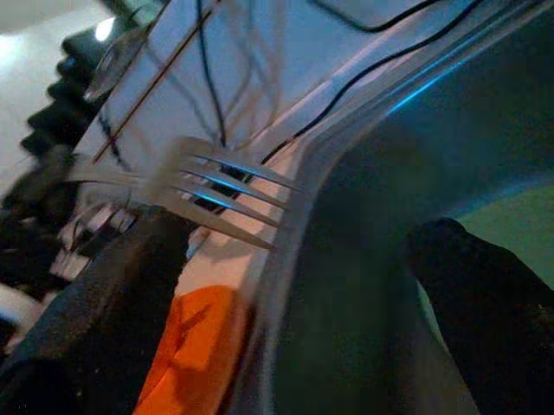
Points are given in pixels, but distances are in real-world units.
Input: What's the as-the-crow-flies distance from the point at <416, 29> to the point at <138, 137>?
Output: 44.4 centimetres
Input: Estimate depth: the point at <486, 385>.
Output: 7.0 centimetres
Input: What is the direct line distance between the point at <323, 196> and the point at <143, 323>?
Output: 28.6 centimetres
Input: Not the pixel distance, the real one: how far is the point at <486, 385> from the point at <472, 279>?
Output: 2.2 centimetres
Input: In this picture, how far from the camera is the point at <143, 323>?
Output: 7.1 centimetres
Input: Which has the larger distance to the camera, the point at <138, 137> or the point at <416, 29>?
Output: the point at <138, 137>
Input: Of the point at <508, 28> and the point at <472, 279>, which sits deeper in the scene?
Output: the point at <508, 28>
